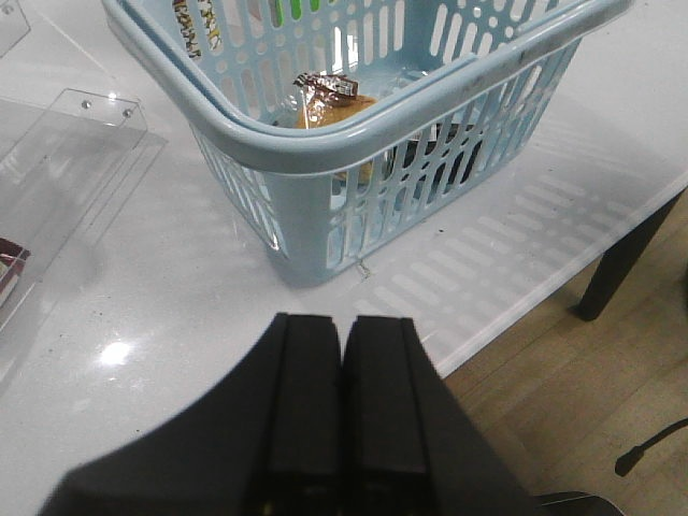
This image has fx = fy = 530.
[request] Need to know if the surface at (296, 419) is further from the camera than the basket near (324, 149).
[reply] nope
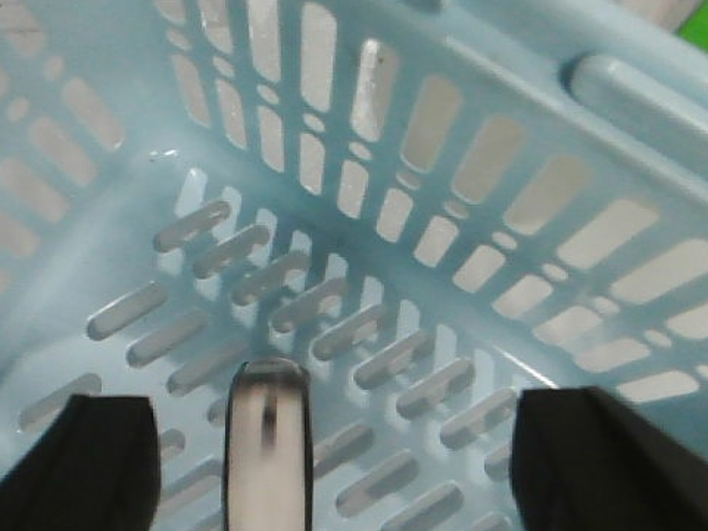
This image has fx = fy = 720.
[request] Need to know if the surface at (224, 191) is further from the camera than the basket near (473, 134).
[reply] yep
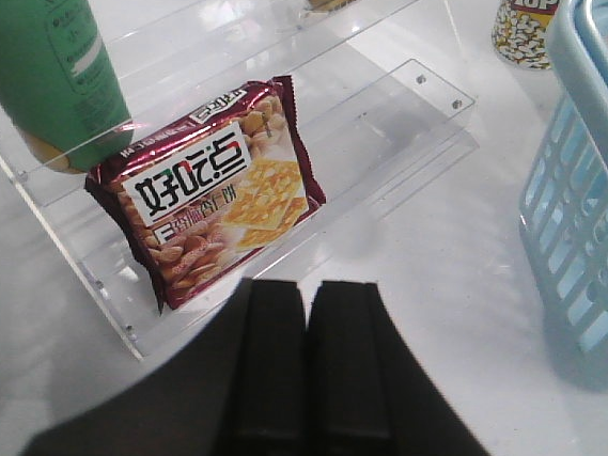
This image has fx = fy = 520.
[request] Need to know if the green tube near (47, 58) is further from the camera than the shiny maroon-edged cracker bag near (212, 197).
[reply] nope
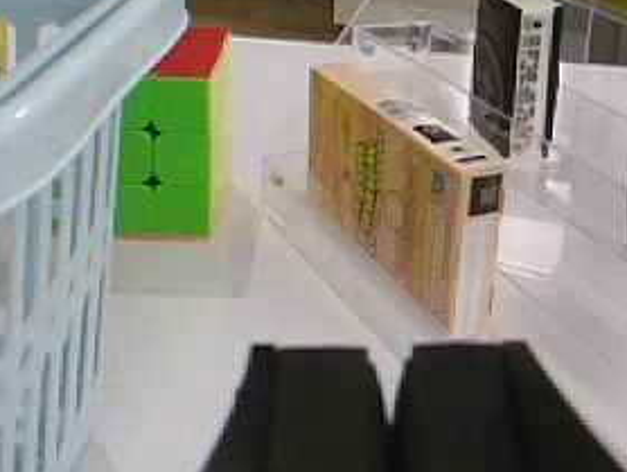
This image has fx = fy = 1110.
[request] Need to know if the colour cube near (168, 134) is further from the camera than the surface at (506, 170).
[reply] yep
